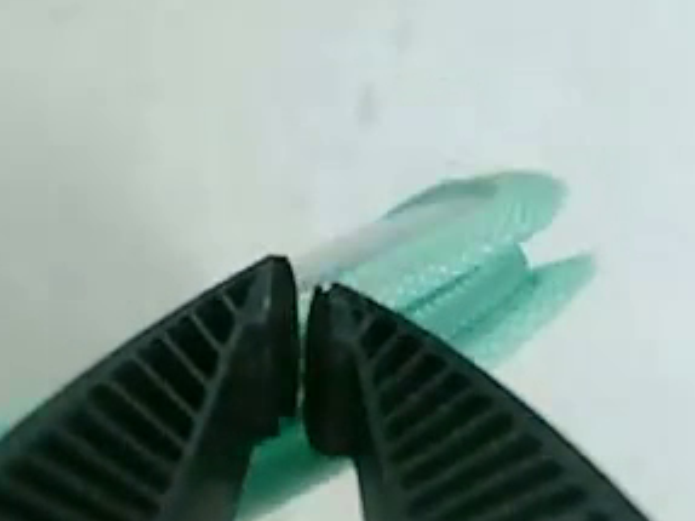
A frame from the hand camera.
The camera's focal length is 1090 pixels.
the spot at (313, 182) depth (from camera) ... 305 mm
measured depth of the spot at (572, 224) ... 311 mm
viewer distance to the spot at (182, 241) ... 297 mm
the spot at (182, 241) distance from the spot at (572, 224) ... 110 mm
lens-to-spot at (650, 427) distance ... 304 mm
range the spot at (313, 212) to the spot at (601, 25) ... 105 mm
